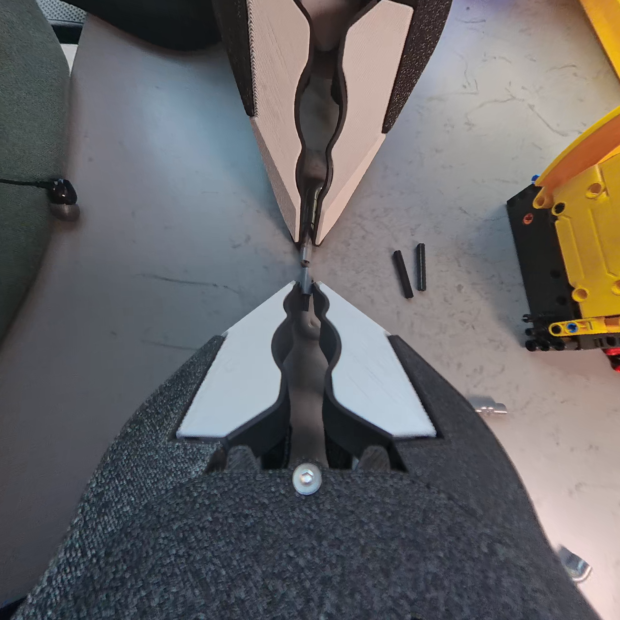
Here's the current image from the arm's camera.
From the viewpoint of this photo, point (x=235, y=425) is 2.6in away.
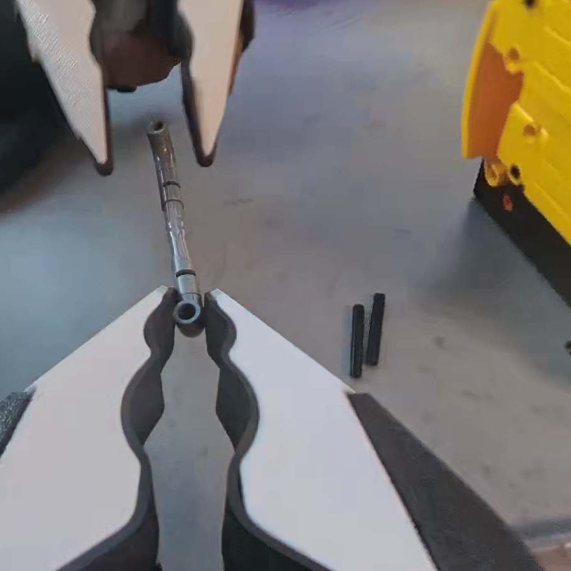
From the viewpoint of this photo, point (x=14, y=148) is 11.0in away.
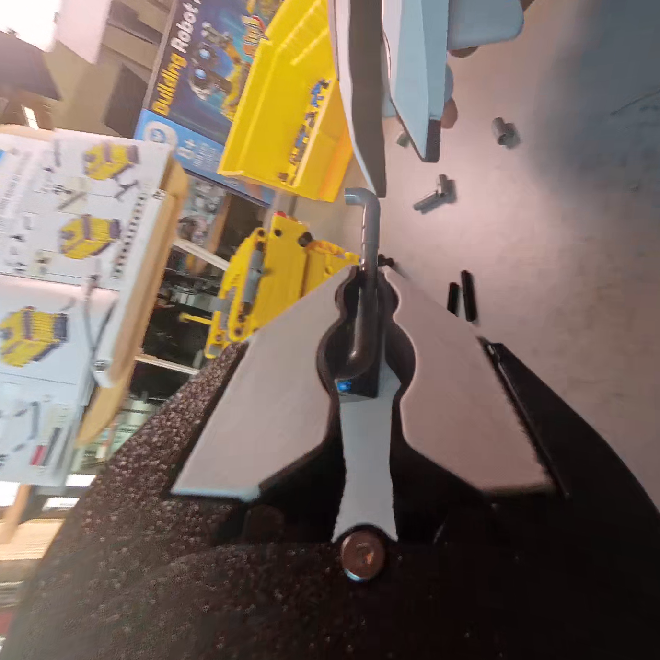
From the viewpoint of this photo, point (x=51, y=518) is 90.7in away.
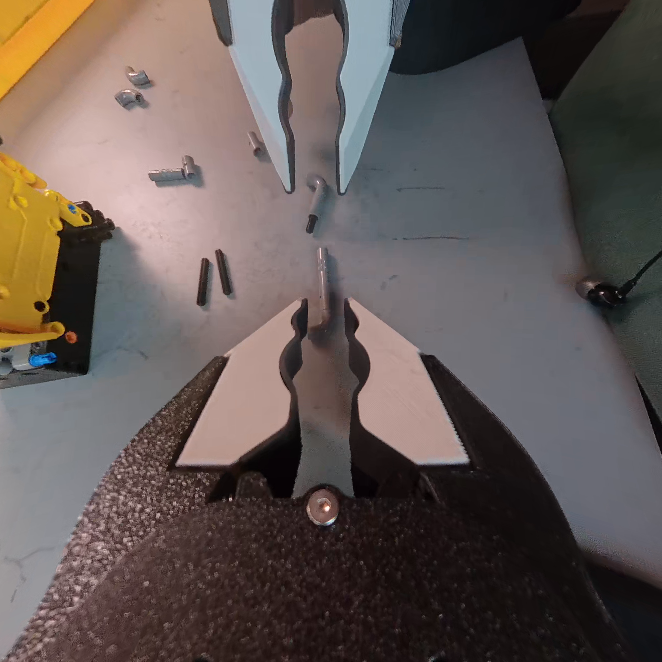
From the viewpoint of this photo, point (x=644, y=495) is 5.0in away.
